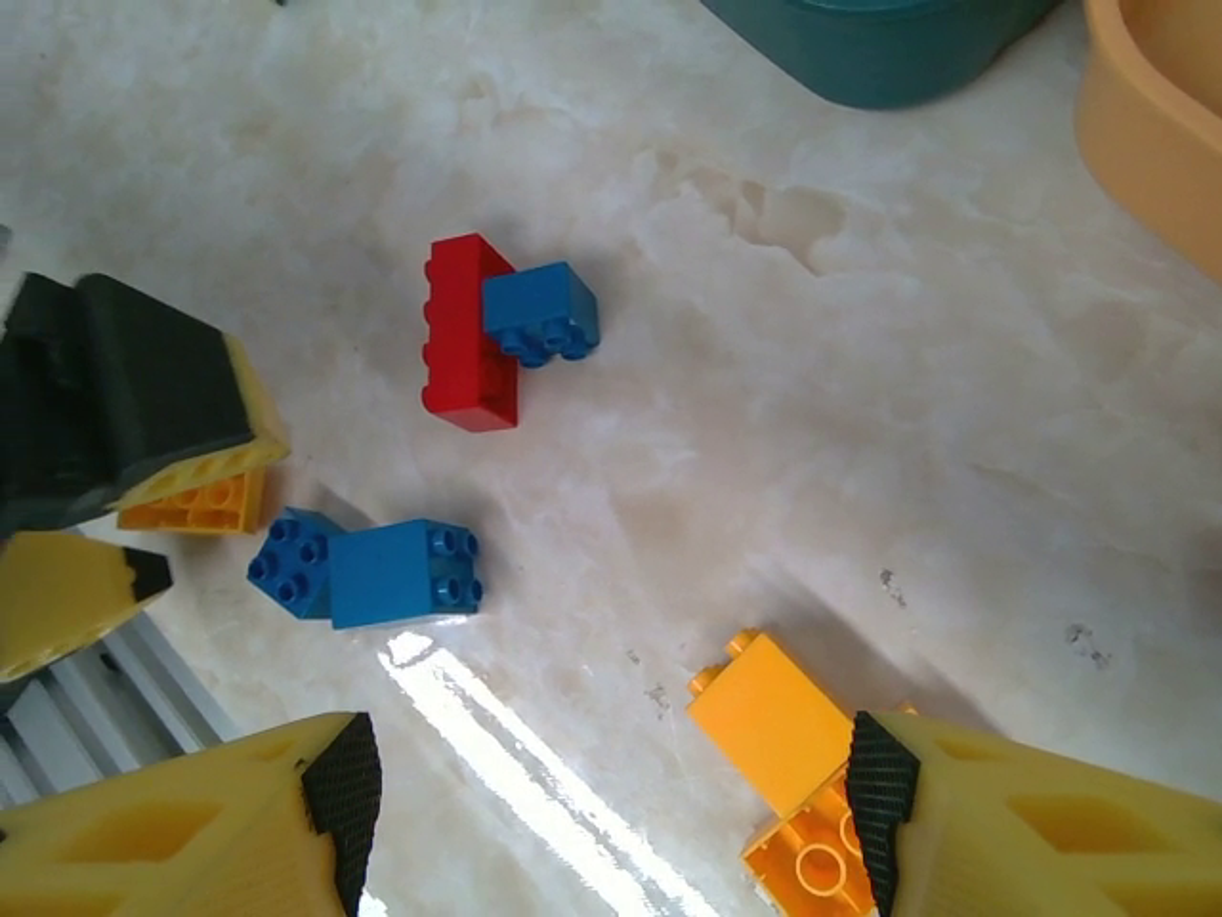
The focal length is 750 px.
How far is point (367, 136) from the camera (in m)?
0.328
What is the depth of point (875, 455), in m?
0.237
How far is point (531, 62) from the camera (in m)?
0.308
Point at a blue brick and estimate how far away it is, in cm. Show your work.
Location: (541, 314)
Opposite edges: (484, 330), (595, 304)
Size in pixels = √((595 − 484)² + (330 − 304)²) = 114 px
Actual size ≈ 4.1 cm
Distance = focal length × actual size ÷ size in pixels = 750 × 4.1 ÷ 114 = 27.0 cm
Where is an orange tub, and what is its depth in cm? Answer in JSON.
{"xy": [1152, 86], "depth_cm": 17.0}
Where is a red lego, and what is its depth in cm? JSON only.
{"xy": [468, 392], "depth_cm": 25.0}
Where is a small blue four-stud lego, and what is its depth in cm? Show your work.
Location: (291, 568)
Opposite edges: (286, 608), (302, 510)
Size in pixels = √((302 − 286)² + (608 − 510)²) = 99 px
Actual size ≈ 3.6 cm
Distance = focal length × actual size ÷ size in pixels = 750 × 3.6 ÷ 99 = 27.3 cm
